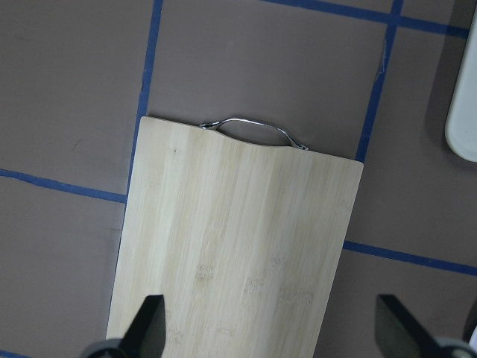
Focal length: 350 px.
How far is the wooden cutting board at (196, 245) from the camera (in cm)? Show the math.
Real size ≈ 23.9 cm
Edges: (123, 230), (334, 275)
Size in pixels = √((334 - 123)² + (275 - 230)²) = 216 px
Depth = focal length × real size / size in pixels = 350 × 23.9 / 216 = 38.7 cm
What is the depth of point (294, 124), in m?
0.370
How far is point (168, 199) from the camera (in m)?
0.380
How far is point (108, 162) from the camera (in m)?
0.392
